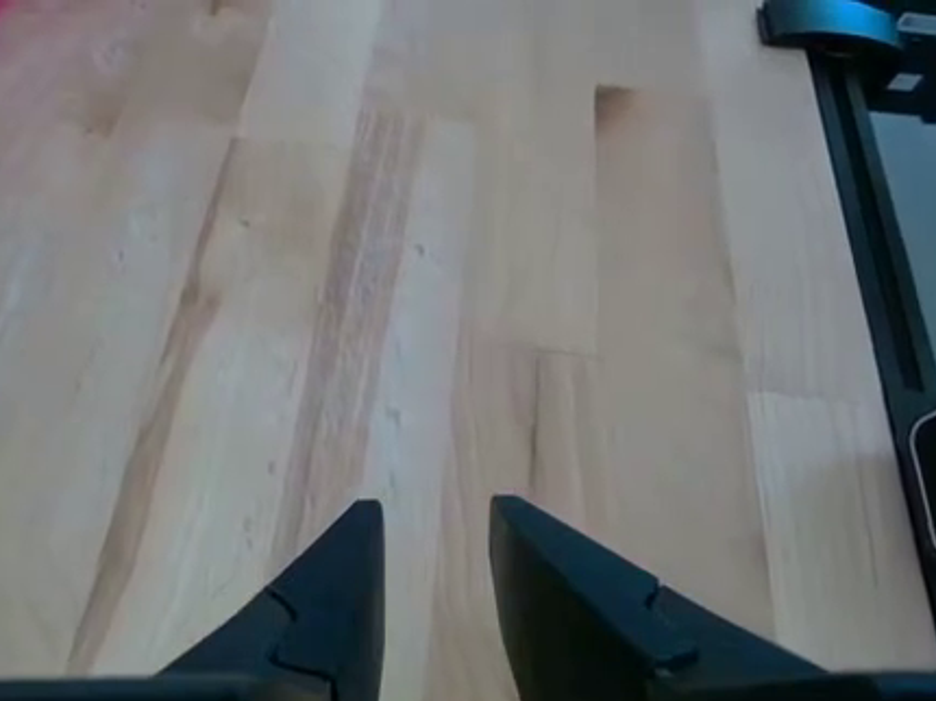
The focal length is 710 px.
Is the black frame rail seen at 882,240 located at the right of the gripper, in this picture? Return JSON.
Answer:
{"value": true}
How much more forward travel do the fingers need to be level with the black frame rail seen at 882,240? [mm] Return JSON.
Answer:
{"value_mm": 164}
